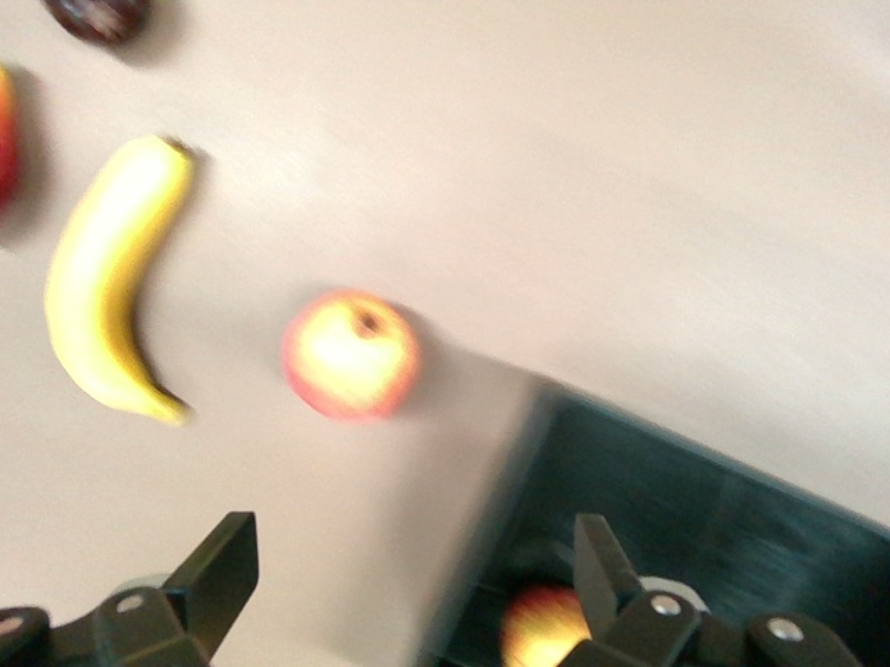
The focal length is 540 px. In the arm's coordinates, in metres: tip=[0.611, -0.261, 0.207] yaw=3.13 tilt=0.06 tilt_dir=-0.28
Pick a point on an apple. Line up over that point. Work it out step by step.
Apple: at (351, 353)
Going straight down, the gripper lands at: (452, 406)
Error right in the picture ~ -0.052 m
Error up in the picture ~ 0.045 m
Picture right, in the arm's axes = (cos(yaw), sin(yaw)) = (cos(3.13), sin(3.13)) = (-1.000, 0.012)
Picture up, in the arm's axes = (-sin(yaw), cos(yaw)) = (-0.012, -1.000)
Move = error right * picture right + error up * picture up = -0.052 * (-1.000, 0.012) + 0.045 * (-0.012, -1.000) = (0.051, -0.046) m
Target = tip + move = (0.611, -0.261) + (0.051, -0.046) = (0.662, -0.307) m
Length of the move = sqrt(0.051**2 + (-0.046)**2) = 0.069 m
Lined up to begin with (within 0.02 m)? 0.069 >= 0.02, so no
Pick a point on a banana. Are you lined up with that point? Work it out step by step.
Banana: at (116, 229)
Going straight down, the gripper lands at: (452, 406)
Error right in the picture ~ -0.212 m
Error up in the picture ~ 0.124 m
Picture right, in the arm's axes = (cos(yaw), sin(yaw)) = (cos(3.13), sin(3.13)) = (-1.000, 0.012)
Picture up, in the arm's axes = (-sin(yaw), cos(yaw)) = (-0.012, -1.000)
Move = error right * picture right + error up * picture up = -0.212 * (-1.000, 0.012) + 0.124 * (-0.012, -1.000) = (0.211, -0.127) m
Target = tip + move = (0.611, -0.261) + (0.211, -0.127) = (0.822, -0.388) m
Length of the move = sqrt(0.211**2 + (-0.127)**2) = 0.246 m
Lined up (within 0.02 m)? 0.246 >= 0.02, so no
